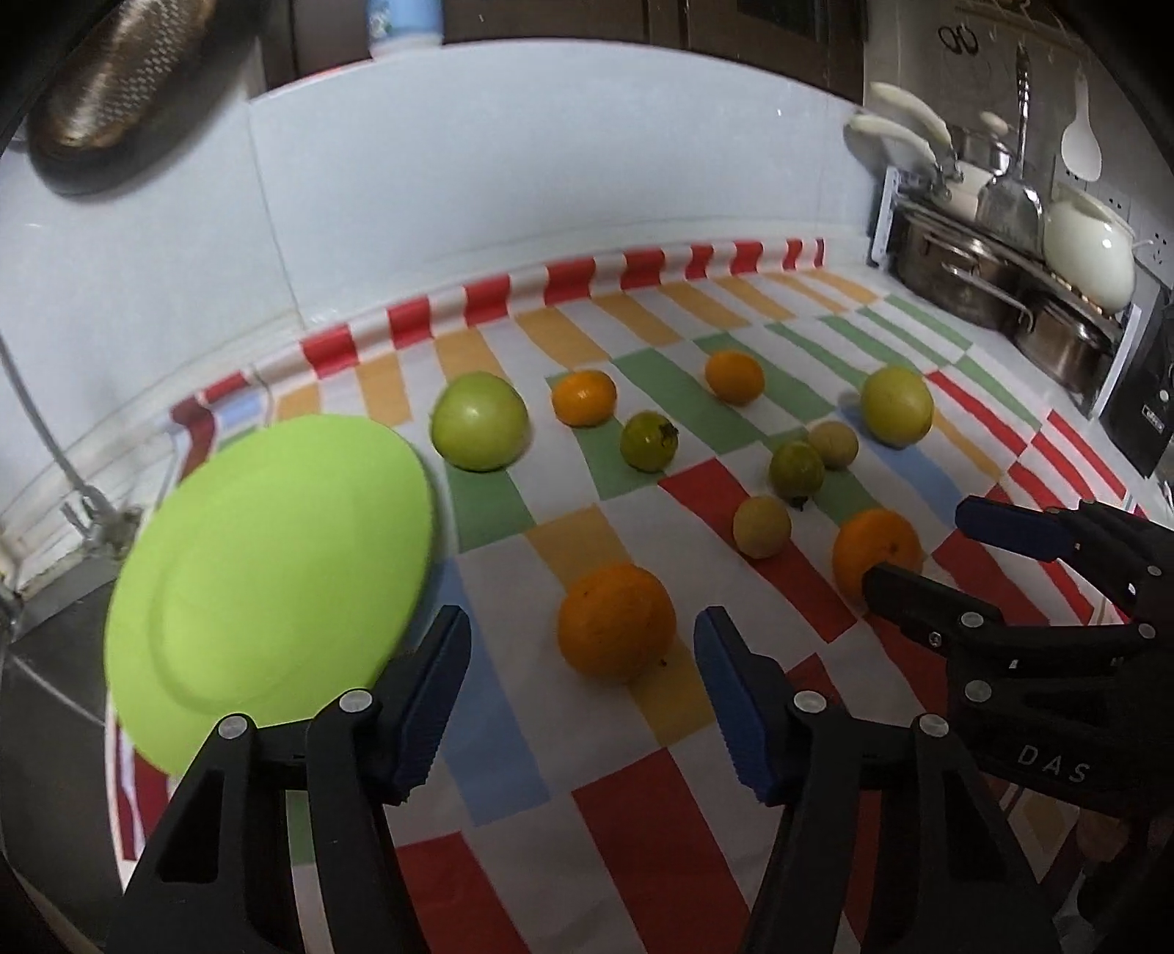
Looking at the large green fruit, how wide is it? approx. 5.0 centimetres
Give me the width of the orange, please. approx. 4.0 centimetres
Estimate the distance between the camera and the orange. approx. 13.4 centimetres
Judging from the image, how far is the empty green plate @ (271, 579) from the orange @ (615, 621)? approx. 17.0 centimetres
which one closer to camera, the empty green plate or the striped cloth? the striped cloth
